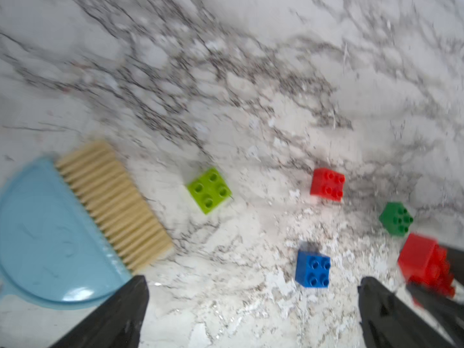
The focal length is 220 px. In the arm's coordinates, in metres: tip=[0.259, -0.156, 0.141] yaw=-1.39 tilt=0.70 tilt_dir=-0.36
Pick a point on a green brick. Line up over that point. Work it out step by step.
Green brick: at (209, 189)
Going straight down, the gripper lands at: (200, 231)
Error right in the image ~ 0.005 m
Error up in the image ~ 0.039 m
Image right, in the arm's axes = (cos(yaw), sin(yaw)) = (cos(-1.39), sin(-1.39)) = (0.180, -0.984)
Image up, in the arm's axes = (-sin(yaw), cos(yaw)) = (0.984, 0.180)
Move = error right * image right + error up * image up = 0.005 * (0.180, -0.984) + 0.039 * (0.984, 0.180) = (0.039, 0.002) m
Target = tip + move = (0.259, -0.156) + (0.039, 0.002) = (0.298, -0.154) m
Distance to move = sqrt(0.039**2 + 0.002**2) = 0.039 m
Lined up already (within 0.02 m)? 0.039 >= 0.02, so no
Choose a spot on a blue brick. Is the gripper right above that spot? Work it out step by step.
Blue brick: at (312, 265)
Going straight down, the gripper lands at: (200, 231)
Error right in the image ~ 0.119 m
Error up in the image ~ -0.039 m
Image right, in the arm's axes = (cos(yaw), sin(yaw)) = (cos(-1.39), sin(-1.39)) = (0.180, -0.984)
Image up, in the arm's axes = (-sin(yaw), cos(yaw)) = (0.984, 0.180)
Move = error right * image right + error up * image up = 0.119 * (0.180, -0.984) + (-0.039) * (0.984, 0.180) = (-0.017, -0.124) m
Target = tip + move = (0.259, -0.156) + (-0.017, -0.124) = (0.242, -0.280) m
Distance to move = sqrt((-0.017)**2 + (-0.124)**2) = 0.125 m
Lined up (within 0.02 m)? 0.125 >= 0.02, so no
